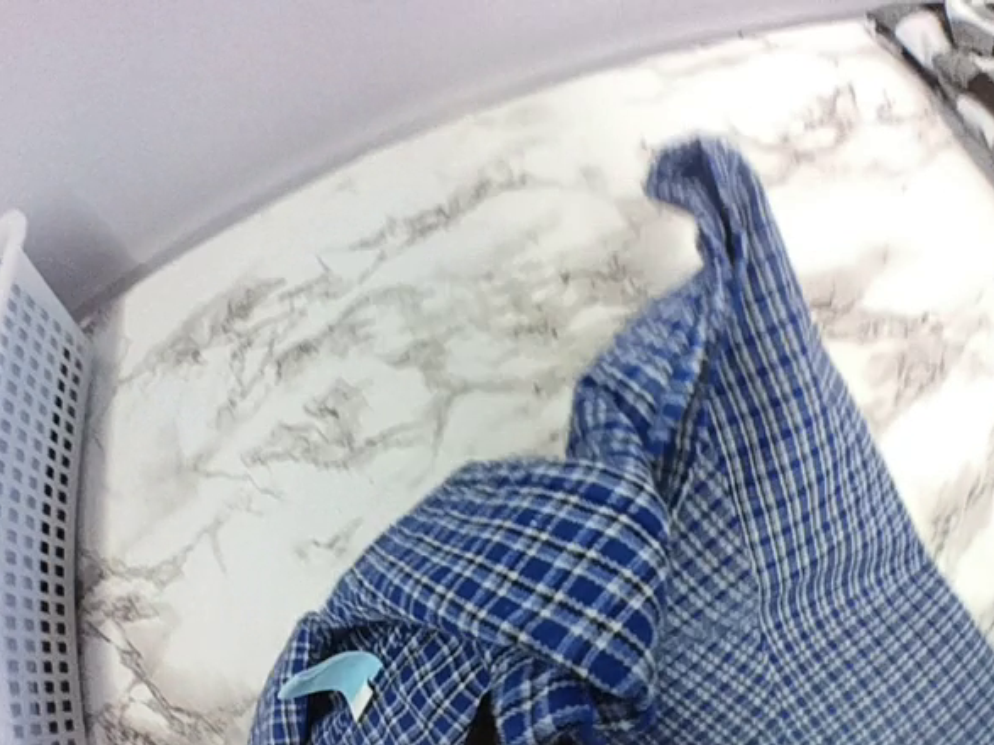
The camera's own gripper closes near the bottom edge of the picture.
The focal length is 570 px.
gripper axis vs the dark blue checked shirt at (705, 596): inside 5 cm? Return a boolean. False
What translation, sideways and vertical only, points the jaws at the white basket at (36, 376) in centimeters? 26.1 cm left / 1.0 cm up
fingertips to the white basket, forward component along the gripper's pointing direction only in centimeters? 15.9 cm
How far is the dark blue checked shirt beyond where the jaws currently end, along the gripper axis in centimeters? 7.4 cm
